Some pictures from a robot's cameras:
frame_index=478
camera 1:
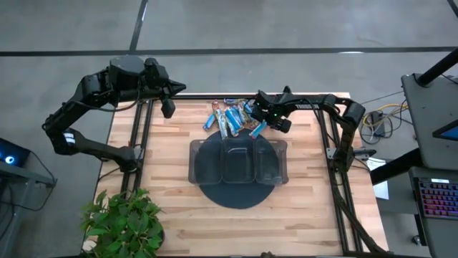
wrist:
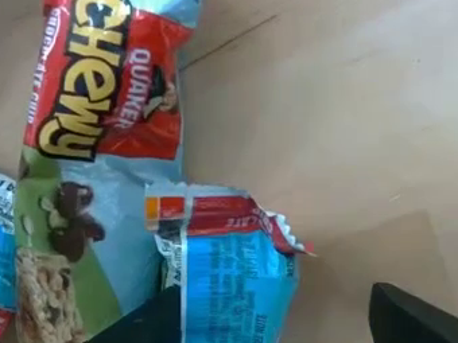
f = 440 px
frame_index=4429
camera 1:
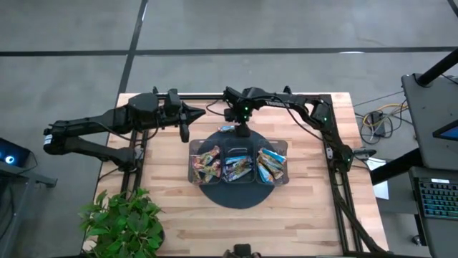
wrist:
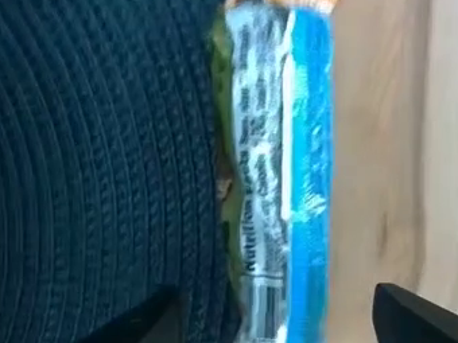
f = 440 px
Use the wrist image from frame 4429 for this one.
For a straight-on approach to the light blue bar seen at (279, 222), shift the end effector 0.3 cm left and 2.1 cm up.
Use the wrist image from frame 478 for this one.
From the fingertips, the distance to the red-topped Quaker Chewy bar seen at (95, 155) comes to 5.7 cm.
